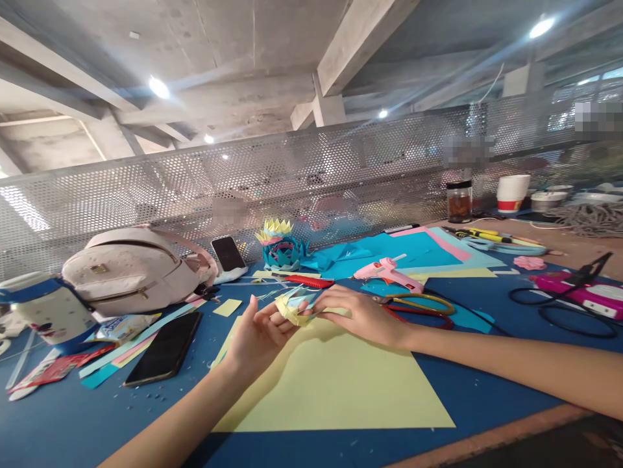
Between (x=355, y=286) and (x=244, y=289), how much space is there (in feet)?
0.941

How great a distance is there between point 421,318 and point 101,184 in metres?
3.040

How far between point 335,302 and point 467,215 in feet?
2.445

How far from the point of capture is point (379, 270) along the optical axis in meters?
0.433

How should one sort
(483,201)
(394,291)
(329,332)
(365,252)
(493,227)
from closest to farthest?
(329,332) < (394,291) < (365,252) < (493,227) < (483,201)

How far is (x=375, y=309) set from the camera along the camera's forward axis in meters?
0.294

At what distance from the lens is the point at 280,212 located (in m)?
1.196

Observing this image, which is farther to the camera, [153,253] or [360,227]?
[360,227]

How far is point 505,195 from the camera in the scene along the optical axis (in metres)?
0.803

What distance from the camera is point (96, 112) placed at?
2671 millimetres

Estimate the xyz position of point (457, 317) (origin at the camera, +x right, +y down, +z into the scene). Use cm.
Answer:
(23.5, 17.9, 35.8)

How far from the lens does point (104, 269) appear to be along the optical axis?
16.09 inches

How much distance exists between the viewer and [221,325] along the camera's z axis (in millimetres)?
403

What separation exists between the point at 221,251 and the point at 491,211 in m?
2.218

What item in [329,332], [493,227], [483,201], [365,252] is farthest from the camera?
[483,201]

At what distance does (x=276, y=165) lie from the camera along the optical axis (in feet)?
24.737

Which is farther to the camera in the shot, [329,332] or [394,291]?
[394,291]

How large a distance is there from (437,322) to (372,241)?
0.369 metres

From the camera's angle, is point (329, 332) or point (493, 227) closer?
point (329, 332)

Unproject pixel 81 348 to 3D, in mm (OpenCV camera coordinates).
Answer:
(-476, 315, 378)

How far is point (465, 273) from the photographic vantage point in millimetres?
477

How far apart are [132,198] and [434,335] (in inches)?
111.58

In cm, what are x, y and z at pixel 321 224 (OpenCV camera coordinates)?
(4.0, -5.5, 91.9)
